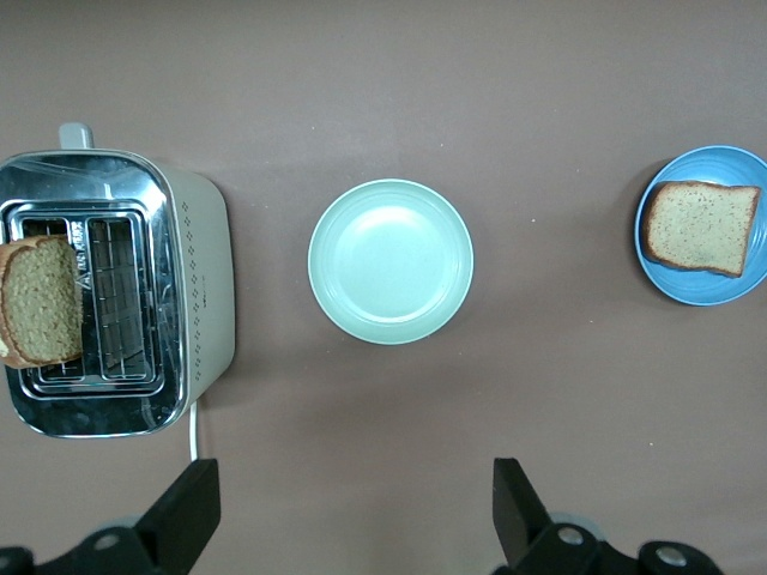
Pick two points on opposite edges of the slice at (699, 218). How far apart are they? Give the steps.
True span: about 10.7 cm
Edge pixels: (692, 269), (705, 183)
Span in the image = sqrt((705 - 692)^2 + (269 - 183)^2) = 87 px
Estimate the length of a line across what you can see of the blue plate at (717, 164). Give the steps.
True span: about 19.6 cm
Edge pixels: (700, 149), (700, 304)
Span in the image = 304 - 149 = 155 px
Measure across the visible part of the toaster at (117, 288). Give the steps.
True span: about 24.5 cm
Edge pixels: (111, 150), (124, 435)
Span in the image = sqrt((124 - 111)^2 + (435 - 150)^2) = 285 px
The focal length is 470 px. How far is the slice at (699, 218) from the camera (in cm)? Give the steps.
Depth = focal length * true span / span in the image = 470 * 10.7 / 87 = 57.8 cm
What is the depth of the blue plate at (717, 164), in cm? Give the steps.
Depth = focal length * true span / span in the image = 470 * 19.6 / 155 = 59.4 cm
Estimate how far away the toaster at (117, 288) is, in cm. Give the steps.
Depth = focal length * true span / span in the image = 470 * 24.5 / 285 = 40.4 cm
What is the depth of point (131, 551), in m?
0.100
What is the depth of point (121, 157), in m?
0.378
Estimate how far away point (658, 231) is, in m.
0.570
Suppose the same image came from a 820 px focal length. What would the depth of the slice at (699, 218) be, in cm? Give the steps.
Depth = focal length * true span / span in the image = 820 * 10.7 / 87 = 100.9 cm
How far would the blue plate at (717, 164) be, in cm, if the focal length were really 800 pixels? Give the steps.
Depth = focal length * true span / span in the image = 800 * 19.6 / 155 = 101.2 cm
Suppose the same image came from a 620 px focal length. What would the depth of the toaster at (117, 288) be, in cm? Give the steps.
Depth = focal length * true span / span in the image = 620 * 24.5 / 285 = 53.3 cm
